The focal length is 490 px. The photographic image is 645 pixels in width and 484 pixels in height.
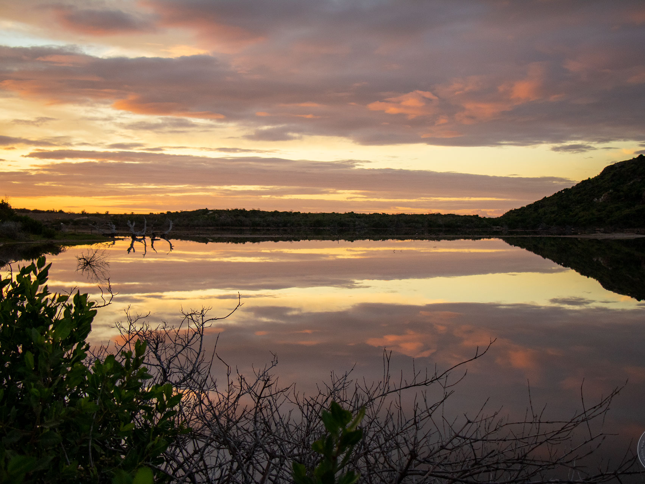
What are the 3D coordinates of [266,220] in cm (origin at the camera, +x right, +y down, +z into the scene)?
(-842, -324, 7520)

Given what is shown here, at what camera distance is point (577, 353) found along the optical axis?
9.08m

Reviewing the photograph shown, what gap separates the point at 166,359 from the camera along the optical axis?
482 cm

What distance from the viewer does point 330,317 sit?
39.6 ft

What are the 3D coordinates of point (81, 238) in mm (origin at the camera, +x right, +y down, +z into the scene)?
(-19781, -320, 41093)

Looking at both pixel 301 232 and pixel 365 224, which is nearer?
pixel 301 232

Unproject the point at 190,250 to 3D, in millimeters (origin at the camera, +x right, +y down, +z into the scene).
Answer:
(-8584, 534, 32281)

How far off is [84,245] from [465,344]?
1279 inches

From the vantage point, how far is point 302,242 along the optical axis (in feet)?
134

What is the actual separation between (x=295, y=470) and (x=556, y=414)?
5717 mm

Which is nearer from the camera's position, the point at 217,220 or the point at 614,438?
the point at 614,438

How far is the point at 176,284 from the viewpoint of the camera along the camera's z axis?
1688cm

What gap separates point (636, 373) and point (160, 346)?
26.0 ft

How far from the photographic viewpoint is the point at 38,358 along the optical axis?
2364 millimetres

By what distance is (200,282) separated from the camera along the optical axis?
57.0 ft

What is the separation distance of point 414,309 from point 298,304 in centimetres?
316

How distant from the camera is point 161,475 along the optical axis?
3.00 meters

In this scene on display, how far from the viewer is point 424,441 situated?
492cm

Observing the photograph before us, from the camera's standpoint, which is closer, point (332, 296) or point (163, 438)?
point (163, 438)

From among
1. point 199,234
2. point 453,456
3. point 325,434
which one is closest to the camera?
point 325,434

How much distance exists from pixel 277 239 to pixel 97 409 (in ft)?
137

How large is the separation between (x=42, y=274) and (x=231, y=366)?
206 inches

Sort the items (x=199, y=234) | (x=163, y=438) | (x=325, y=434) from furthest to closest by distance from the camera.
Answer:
(x=199, y=234), (x=325, y=434), (x=163, y=438)
